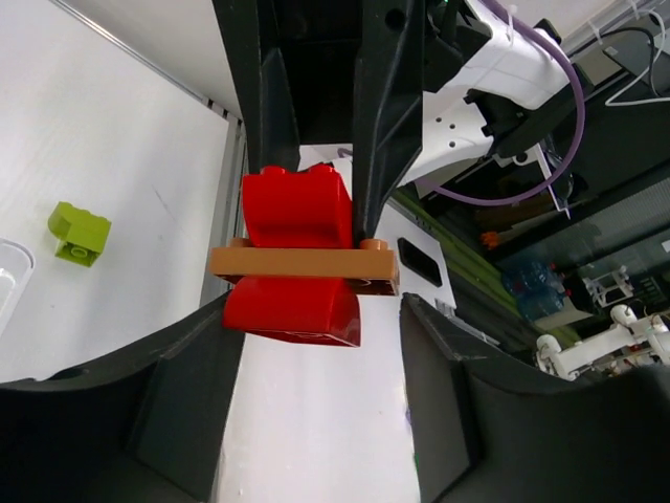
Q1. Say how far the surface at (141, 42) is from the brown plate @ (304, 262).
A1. 66.4 centimeters

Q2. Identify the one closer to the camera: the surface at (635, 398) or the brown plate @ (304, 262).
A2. the surface at (635, 398)

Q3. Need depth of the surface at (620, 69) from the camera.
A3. 69.8 centimeters

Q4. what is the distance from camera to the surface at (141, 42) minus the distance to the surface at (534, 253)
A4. -345.0 centimeters

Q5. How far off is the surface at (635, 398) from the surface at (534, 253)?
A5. 449.6 centimeters

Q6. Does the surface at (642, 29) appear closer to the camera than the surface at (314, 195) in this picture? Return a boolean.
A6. false

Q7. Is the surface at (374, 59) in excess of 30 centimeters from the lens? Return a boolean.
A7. false

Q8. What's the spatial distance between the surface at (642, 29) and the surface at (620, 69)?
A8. 6.4 centimeters

